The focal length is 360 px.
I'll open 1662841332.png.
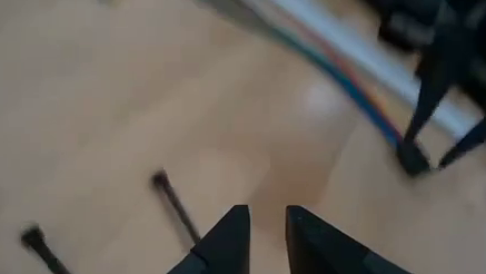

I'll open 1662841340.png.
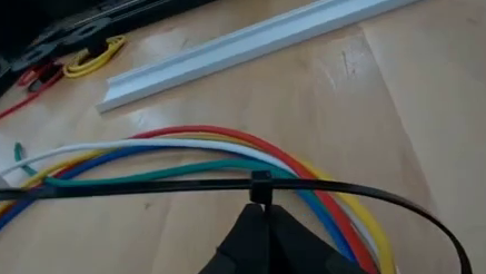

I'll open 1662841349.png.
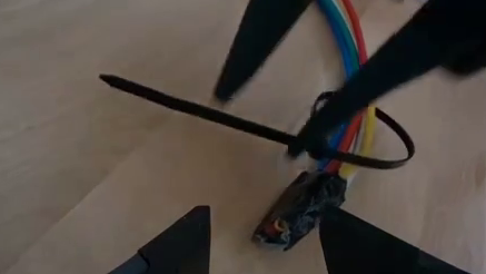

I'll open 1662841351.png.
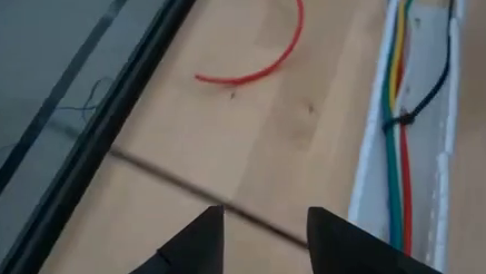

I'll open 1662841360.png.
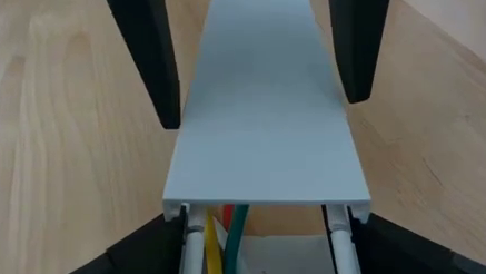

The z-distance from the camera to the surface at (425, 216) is 13.9 cm.
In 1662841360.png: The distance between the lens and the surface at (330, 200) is 8.6 cm.
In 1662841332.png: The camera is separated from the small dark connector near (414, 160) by 36.2 cm.
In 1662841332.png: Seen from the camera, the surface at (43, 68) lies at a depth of 20.6 cm.
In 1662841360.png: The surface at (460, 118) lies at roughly 17.5 cm from the camera.
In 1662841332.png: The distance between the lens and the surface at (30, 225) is 15.5 cm.
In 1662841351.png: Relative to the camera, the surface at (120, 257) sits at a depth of 26.9 cm.
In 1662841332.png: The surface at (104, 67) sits 23.1 cm from the camera.
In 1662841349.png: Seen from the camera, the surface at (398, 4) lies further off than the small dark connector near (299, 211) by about 18.9 cm.
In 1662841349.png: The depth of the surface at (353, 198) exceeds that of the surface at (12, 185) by 6.5 cm.
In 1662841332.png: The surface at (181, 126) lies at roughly 23.8 cm from the camera.
